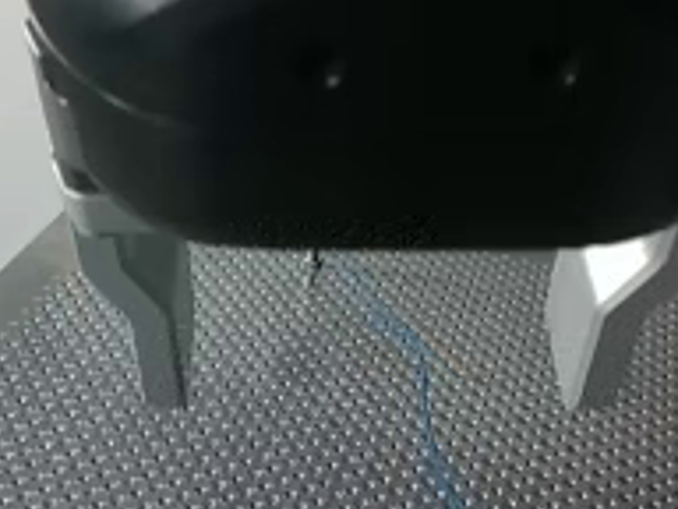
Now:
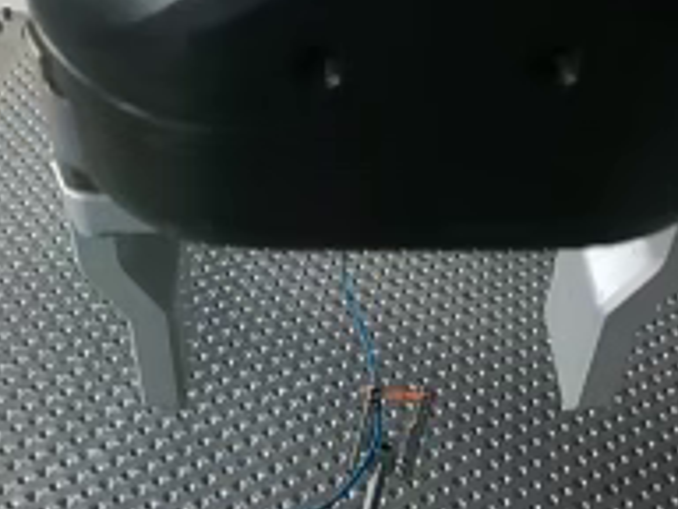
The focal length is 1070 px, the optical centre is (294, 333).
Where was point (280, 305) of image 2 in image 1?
[374, 446]
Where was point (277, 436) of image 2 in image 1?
out of view
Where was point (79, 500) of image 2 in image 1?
out of view
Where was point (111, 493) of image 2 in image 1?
out of view
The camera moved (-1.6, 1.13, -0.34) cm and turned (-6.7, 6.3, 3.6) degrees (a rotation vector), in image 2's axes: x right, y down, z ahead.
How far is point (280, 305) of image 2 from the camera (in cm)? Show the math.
Match in image 1: (374, 446)
Lens distortion: small
Without the rotation = (374, 446) rotated by (6.7, -6.3, -3.6) degrees = (259, 319)
Disparity in x = 259 - 280 = -21 px
Pixels from centre = 259 - 294 = -35 px
Depth = (focal length × move right - pixels from centre × move ahead) / disparity = (1070 × (-1.6) - (-35) × (-0.34)) / (-21) = (-1712 - 11.9) / (-21) = -1723.9 / (-21) = 82.1 cm
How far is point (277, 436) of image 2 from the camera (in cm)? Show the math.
Match in image 1: out of view, so can't triangulate
Estimated depth ≈ 71.5 cm
